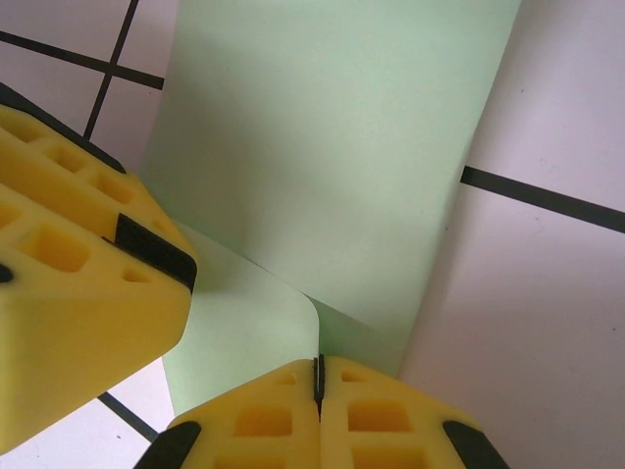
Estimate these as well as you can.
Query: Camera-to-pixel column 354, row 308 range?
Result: about 95 mm
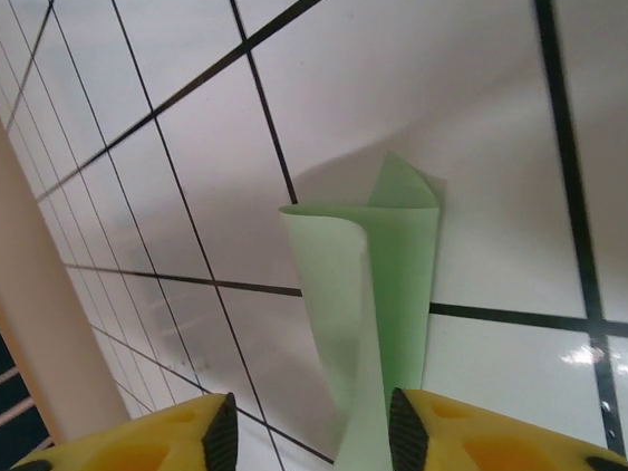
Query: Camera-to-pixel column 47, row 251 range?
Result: about 662 mm
